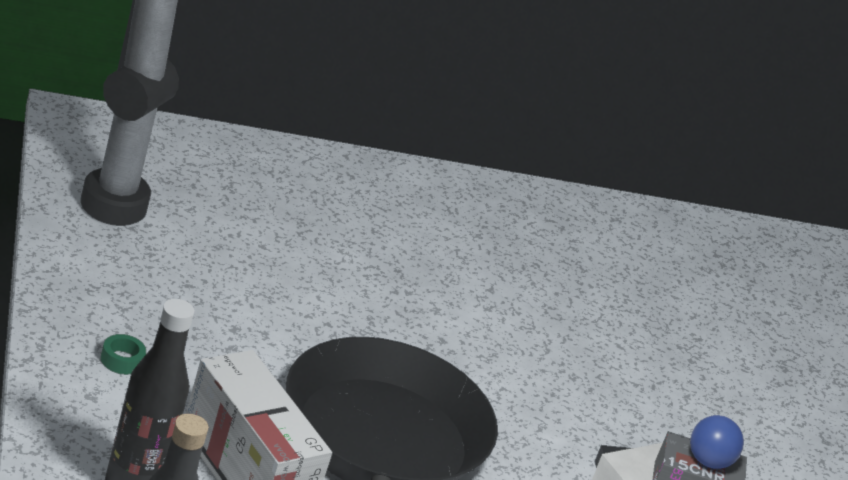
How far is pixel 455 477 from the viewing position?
2332 millimetres

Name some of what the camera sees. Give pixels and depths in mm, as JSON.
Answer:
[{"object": "bottle", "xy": [153, 399], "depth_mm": 2150}, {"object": "pan", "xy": [392, 410], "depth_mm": 2459}]

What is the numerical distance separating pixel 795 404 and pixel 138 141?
0.858 meters

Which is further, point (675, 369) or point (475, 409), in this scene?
point (675, 369)

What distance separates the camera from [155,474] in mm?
2022

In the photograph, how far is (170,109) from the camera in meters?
4.297

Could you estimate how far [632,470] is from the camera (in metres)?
2.377

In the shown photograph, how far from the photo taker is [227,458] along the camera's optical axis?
226.6 centimetres

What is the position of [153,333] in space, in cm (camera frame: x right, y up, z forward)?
(-30.3, -10.5, 246.3)

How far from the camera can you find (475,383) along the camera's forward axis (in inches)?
97.30

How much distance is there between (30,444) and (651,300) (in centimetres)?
88.5

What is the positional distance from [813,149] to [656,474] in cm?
263.8

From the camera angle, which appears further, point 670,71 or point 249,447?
point 670,71

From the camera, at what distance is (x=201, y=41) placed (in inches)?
178.91

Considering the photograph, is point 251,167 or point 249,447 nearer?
point 249,447

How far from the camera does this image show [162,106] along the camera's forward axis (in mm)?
4299

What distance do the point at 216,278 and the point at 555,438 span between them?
0.440 meters

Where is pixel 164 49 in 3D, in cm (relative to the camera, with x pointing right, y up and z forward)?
(-29.6, 21.7, 250.5)
